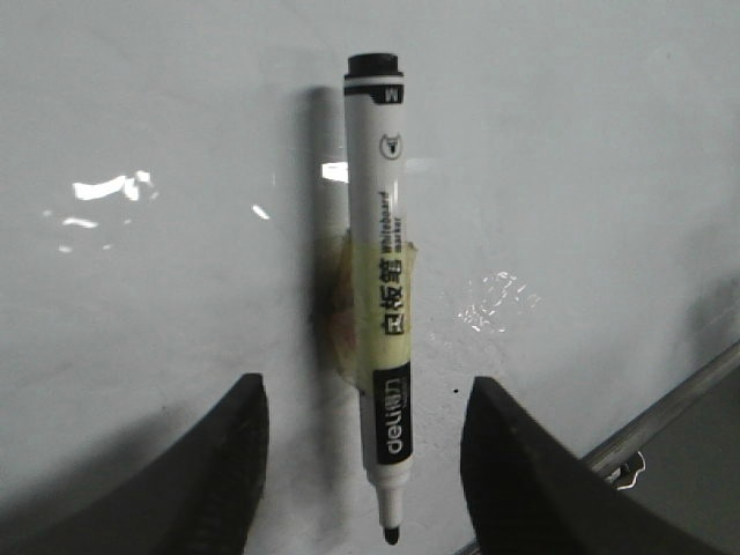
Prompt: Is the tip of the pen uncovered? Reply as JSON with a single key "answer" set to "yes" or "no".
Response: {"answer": "yes"}

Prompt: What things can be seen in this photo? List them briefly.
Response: a whiteboard marker, a shiny pale surface, two dark gripper fingers, a metallic edge

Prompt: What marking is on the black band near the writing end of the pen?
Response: It has the brand name "deli" in white letters, with Chinese characters next to it.

Prompt: Estimate the real-world distance between the marker at [383, 312] and the spot at [586, 104]. Give it in cm. Leave out the unit.
Response: 15.1

Prompt: Range to the marker at [383, 312]? Give it in cm. Leave out the unit.
Response: 14.9

Prompt: Depth estimate for the spot at [221, 533], please. Give it in cm. Leave out the unit.
Response: 7.8

Prompt: Between the spot at [559, 498] and the spot at [427, 182], which is at greater depth?
Response: spot at [427, 182]

